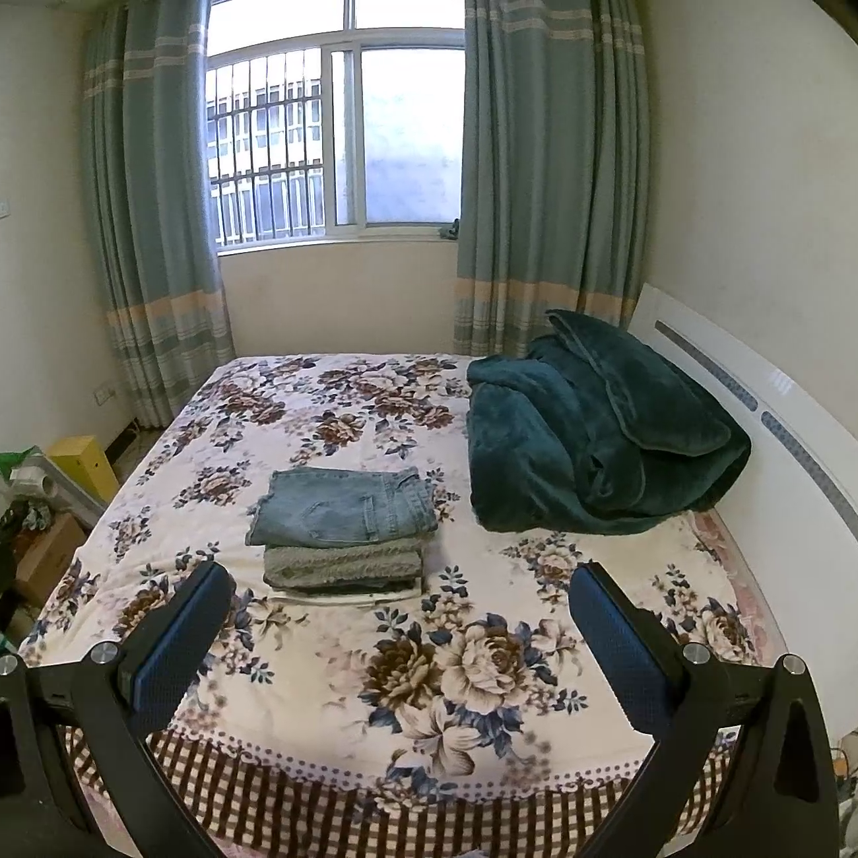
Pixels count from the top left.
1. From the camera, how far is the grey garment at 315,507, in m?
0.759 m.
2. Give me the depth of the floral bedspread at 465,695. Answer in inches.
25.8 in.
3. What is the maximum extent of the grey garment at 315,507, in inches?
12.6 in.
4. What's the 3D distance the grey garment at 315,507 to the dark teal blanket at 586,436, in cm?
71.2 cm.
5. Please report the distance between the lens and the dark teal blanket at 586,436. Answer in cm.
99.2 cm.
